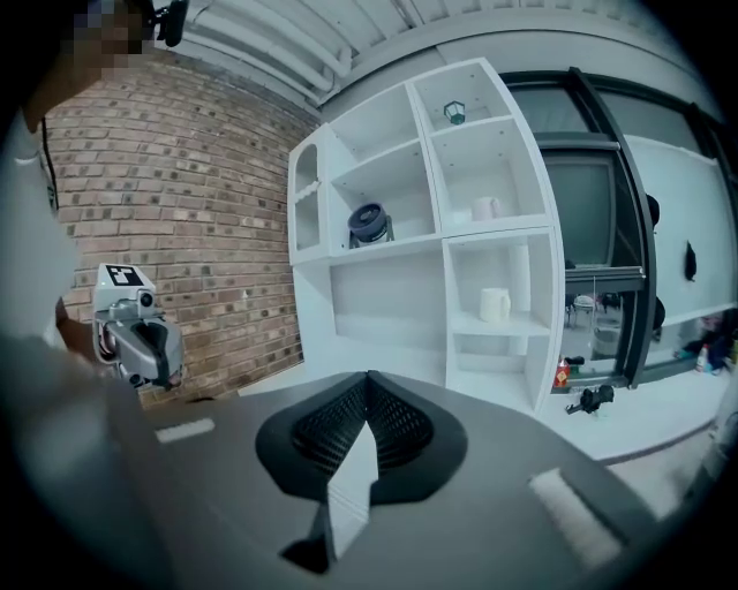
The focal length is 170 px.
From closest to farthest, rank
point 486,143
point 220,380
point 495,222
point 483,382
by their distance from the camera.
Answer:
point 495,222 < point 486,143 < point 483,382 < point 220,380

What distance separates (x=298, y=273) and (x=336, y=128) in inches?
29.27

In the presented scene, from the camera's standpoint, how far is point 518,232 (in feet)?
1.090

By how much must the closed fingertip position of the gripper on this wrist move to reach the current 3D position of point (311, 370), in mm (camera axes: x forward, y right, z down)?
(690, -273, 350)

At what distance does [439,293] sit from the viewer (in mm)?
736

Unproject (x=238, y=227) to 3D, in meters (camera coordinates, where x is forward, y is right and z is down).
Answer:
(0.708, -0.634, -0.301)

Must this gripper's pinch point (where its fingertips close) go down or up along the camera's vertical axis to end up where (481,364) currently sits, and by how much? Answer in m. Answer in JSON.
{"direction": "down", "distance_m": 0.248}

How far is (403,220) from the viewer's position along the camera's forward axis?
0.741 meters

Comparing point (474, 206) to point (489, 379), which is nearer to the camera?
point (474, 206)

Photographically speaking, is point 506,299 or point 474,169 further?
point 474,169

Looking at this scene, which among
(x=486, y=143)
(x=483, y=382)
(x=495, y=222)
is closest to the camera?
(x=495, y=222)

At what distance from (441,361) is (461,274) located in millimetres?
388

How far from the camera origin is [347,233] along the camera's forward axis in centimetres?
74.1

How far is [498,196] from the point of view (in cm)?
51.7

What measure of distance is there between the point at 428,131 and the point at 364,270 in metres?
0.670

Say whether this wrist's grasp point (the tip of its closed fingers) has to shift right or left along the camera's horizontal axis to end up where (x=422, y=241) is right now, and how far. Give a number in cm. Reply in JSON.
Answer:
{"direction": "right", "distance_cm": 16.2}

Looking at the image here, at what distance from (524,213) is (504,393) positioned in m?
0.607

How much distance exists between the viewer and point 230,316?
679mm

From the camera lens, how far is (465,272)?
0.664 metres

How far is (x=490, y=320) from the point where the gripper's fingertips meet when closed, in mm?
489

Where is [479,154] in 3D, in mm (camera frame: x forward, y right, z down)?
(466, 393, -478)

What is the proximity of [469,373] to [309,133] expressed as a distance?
1.802 meters

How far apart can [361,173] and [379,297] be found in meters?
0.580

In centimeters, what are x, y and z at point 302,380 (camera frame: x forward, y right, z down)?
(69.7, -29.2, 40.8)

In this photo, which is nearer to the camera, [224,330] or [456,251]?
[456,251]

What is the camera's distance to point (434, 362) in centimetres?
72.6

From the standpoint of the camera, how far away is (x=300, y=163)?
2.481 ft
